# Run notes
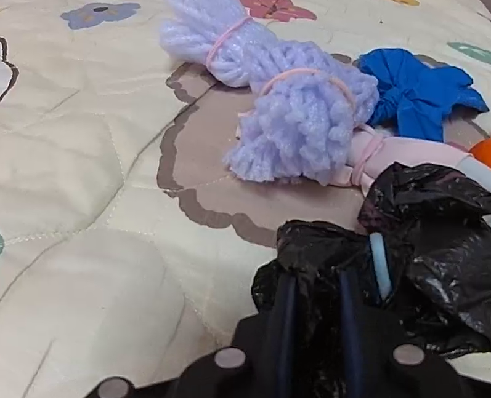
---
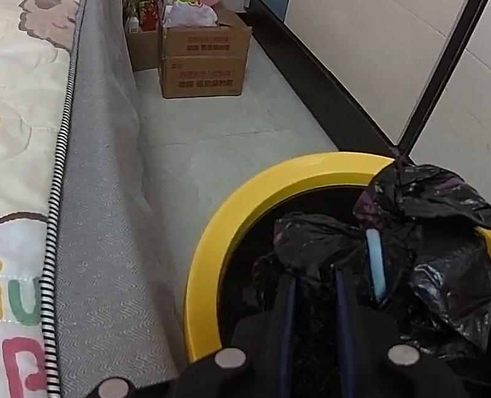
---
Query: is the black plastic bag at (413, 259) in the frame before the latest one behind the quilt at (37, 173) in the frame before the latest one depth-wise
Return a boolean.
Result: False
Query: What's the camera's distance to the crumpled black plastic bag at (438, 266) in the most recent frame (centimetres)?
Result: 10.9 centimeters.
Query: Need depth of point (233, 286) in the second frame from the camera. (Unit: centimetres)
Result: 23.9 centimeters.
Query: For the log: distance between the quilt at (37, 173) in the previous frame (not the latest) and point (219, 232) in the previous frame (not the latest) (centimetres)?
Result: 10.3 centimeters.
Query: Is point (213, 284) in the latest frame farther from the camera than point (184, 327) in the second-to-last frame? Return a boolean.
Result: True
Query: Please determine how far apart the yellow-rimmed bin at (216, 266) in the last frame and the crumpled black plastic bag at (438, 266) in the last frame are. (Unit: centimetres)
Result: 13.9 centimeters.
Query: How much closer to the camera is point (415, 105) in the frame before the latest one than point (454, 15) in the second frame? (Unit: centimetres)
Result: 42.8 centimeters.
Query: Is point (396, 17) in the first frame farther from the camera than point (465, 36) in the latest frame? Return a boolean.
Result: False
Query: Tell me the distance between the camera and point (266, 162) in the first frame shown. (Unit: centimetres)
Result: 15.9 centimeters.
